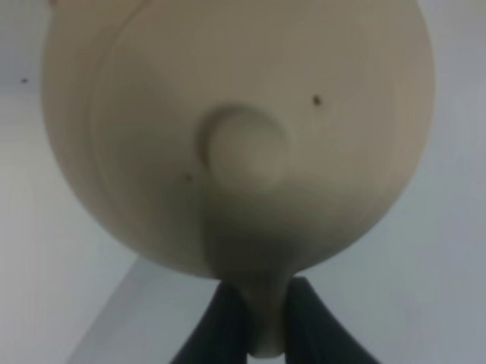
the spot at (386, 293) camera depth	437 mm.
the spot at (325, 316) z-depth	96 mm.
depth reading for the spot at (209, 352)	84 mm.
sensor-to-spot at (421, 293) distance	435 mm.
the spot at (131, 318) depth value	482 mm.
spatial distance the spot at (131, 318) to the spot at (342, 282)	219 mm.
